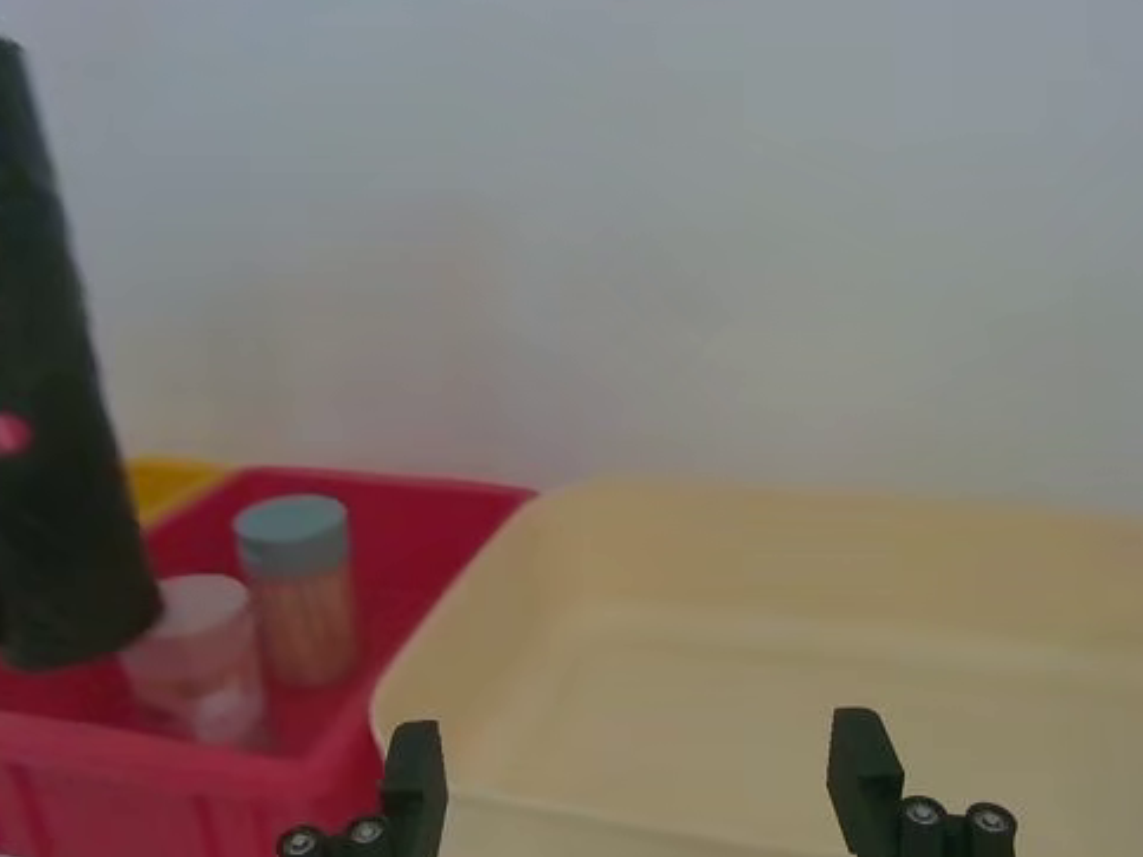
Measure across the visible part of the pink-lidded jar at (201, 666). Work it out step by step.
Actual size ≈ 5.8 cm
Opposite edges: (174, 718), (244, 587)
Size in pixels = √((244 - 174)² + (718 - 587)²) = 149 px
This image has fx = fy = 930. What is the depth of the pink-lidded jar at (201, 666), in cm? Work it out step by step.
Depth = focal length × actual size / size in pixels = 930 × 5.8 / 149 = 36.2 cm
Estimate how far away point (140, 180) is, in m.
0.548
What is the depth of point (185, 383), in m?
0.607
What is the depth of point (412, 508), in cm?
50.2
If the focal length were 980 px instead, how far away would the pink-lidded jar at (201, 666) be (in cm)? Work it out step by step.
Depth = focal length × actual size / size in pixels = 980 × 5.8 / 149 = 38.1 cm
